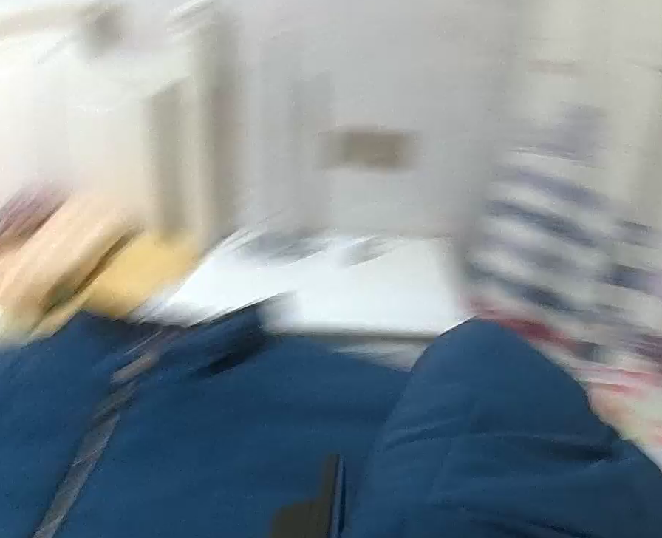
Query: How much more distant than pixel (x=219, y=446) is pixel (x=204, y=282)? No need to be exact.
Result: It's 25 inches farther away.
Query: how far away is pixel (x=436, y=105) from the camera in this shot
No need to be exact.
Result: 37 inches, roughly.
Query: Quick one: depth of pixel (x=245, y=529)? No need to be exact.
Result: The depth is 7 inches.
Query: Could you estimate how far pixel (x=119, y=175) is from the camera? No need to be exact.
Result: Close to 40 inches.
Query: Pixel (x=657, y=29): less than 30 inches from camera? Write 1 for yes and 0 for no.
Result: 1
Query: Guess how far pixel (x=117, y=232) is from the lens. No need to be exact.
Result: About 41 inches from the camera.
